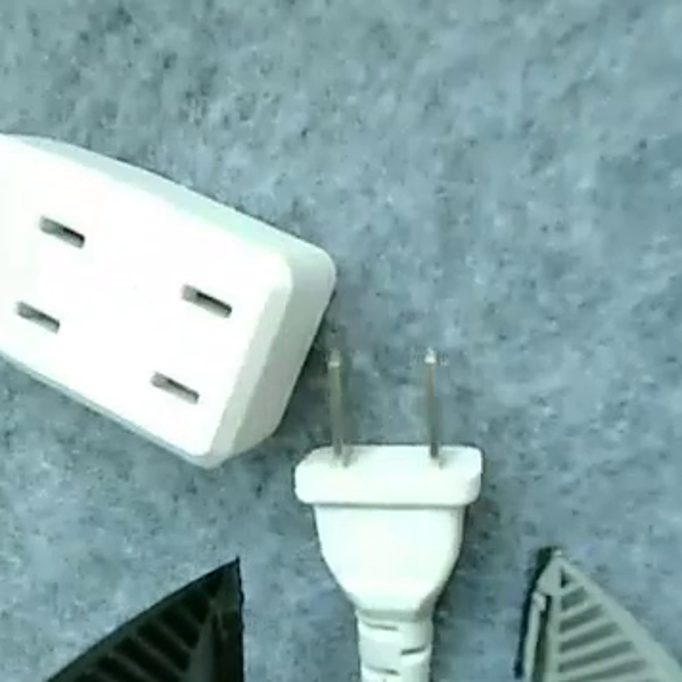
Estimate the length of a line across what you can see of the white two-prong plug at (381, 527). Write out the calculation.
True size ≈ 2.0 cm
Endpoints: (315, 511), (460, 547)
Apparent size = √((460 - 315)² + (547 - 511)²) = 149 px
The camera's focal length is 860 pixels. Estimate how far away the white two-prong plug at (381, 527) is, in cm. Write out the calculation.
Depth = focal length · true size / apparent size = 860 · 2.0 / 149 = 11.5 cm
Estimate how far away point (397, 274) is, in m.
0.12
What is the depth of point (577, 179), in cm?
10.5
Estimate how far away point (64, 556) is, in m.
0.15
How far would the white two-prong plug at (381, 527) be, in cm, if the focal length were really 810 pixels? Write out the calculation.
Depth = focal length · true size / apparent size = 810 · 2.0 / 149 = 10.9 cm
